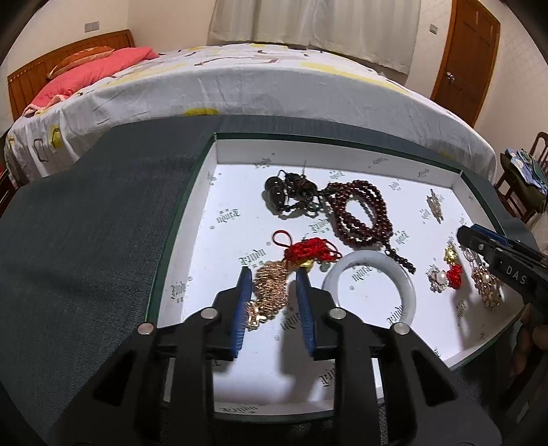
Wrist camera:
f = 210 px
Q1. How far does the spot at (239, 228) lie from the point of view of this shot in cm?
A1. 15.5 centimetres.

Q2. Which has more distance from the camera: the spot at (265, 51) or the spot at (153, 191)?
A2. The spot at (265, 51).

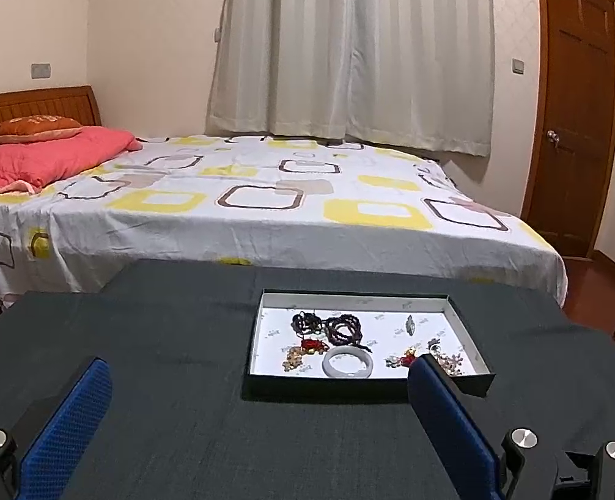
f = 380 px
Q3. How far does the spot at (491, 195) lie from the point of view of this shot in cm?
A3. 223.9 centimetres.

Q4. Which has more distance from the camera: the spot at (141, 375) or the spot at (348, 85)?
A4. The spot at (348, 85).

